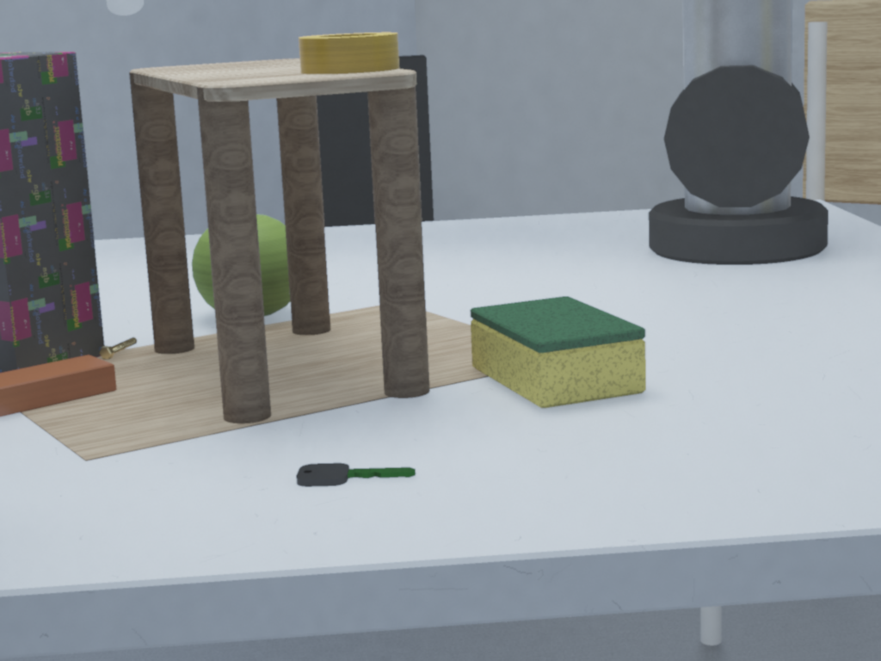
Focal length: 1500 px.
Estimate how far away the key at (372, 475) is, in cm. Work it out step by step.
Real size ≈ 5.6 cm
Edges: (296, 475), (415, 475)
Apparent size = 415 - 296 = 119 px
Depth = focal length * real size / apparent size = 1500 * 5.6 / 119 = 70.6 cm
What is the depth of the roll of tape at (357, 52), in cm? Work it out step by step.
Real size ≈ 5.3 cm
Edges: (299, 55), (398, 51)
Apparent size = sqrt((398 - 299)^2 + (55 - 51)^2) = 99 px
Depth = focal length * real size / apparent size = 1500 * 5.3 / 99 = 80.3 cm
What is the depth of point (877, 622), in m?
2.109
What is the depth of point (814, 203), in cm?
120.9
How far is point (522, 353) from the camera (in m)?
0.809
